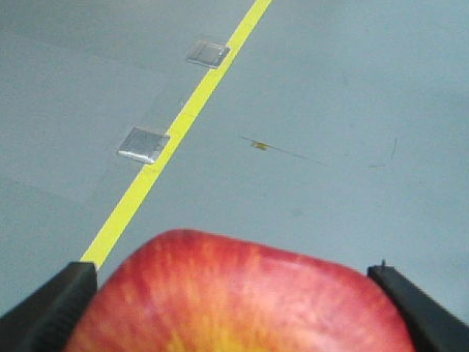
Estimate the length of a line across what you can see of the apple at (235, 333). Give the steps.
Actual size ~ 6.3 cm
Edge pixels: (72, 333), (408, 333)
Size in pixels = 408 - 72 = 336 px
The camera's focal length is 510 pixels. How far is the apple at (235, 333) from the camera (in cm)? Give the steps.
Distance from the camera = focal length * actual size / size in pixels = 510 * 6.3 / 336 = 9.6 cm
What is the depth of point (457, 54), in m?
1.740
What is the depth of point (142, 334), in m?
0.091
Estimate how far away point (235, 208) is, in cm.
135.3
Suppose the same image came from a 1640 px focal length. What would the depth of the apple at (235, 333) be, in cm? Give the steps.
Distance from the camera = focal length * actual size / size in pixels = 1640 * 6.3 / 336 = 30.8 cm
